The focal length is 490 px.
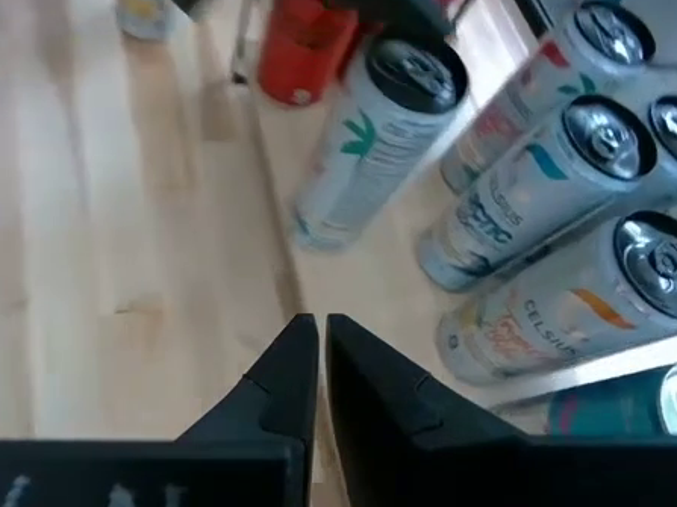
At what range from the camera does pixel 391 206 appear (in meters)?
0.40

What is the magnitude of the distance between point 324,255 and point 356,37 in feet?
0.58

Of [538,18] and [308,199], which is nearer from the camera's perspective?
[308,199]

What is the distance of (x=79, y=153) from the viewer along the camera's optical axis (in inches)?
14.80

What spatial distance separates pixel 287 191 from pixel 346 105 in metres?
0.13

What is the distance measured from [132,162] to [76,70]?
10.7 centimetres

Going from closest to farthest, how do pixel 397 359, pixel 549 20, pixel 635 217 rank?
1. pixel 397 359
2. pixel 635 217
3. pixel 549 20

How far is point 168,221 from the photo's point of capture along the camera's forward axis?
37.7 centimetres

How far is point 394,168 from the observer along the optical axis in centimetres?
26.7

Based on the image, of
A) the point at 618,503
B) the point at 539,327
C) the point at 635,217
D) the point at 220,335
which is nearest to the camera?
the point at 618,503

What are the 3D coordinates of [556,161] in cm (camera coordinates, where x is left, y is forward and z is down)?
(-10.9, 26.0, -4.7)

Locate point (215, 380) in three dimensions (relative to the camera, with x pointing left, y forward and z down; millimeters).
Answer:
(87, 340, 90)

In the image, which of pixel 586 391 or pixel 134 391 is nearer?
pixel 586 391

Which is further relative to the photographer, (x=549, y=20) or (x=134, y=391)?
(x=549, y=20)

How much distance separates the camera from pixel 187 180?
398 millimetres

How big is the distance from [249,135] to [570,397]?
1.044ft

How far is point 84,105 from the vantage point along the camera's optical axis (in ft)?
1.30

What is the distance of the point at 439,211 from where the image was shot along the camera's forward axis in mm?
412

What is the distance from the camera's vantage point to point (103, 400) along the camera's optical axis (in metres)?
0.31

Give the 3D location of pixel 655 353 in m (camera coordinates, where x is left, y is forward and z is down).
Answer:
(-0.282, 0.471, 0.090)

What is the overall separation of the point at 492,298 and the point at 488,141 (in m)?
0.13

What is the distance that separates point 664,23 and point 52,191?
2975 millimetres

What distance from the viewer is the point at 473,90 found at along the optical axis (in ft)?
1.83
